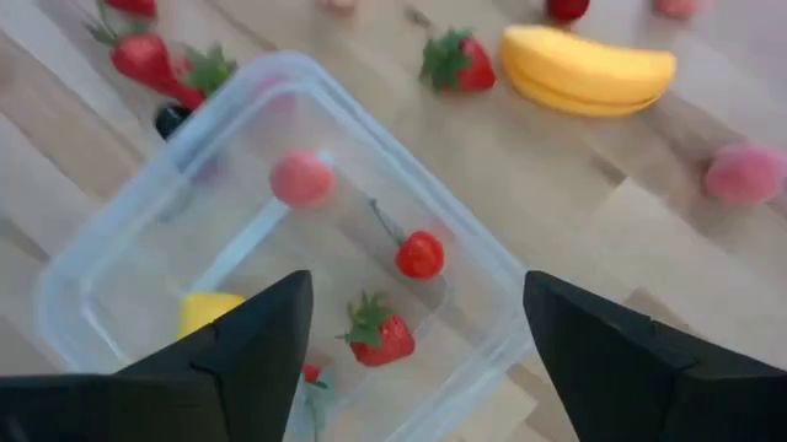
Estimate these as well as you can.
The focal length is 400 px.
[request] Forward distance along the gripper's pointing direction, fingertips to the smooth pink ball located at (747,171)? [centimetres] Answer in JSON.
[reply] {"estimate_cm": 10.2}
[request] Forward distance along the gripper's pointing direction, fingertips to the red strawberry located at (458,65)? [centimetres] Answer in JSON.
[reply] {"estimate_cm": 12.8}
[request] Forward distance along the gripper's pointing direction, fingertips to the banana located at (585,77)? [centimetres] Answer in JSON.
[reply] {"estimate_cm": 12.0}
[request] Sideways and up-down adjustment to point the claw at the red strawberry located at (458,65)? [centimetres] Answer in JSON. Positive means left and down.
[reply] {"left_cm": -2.4, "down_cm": -5.8}
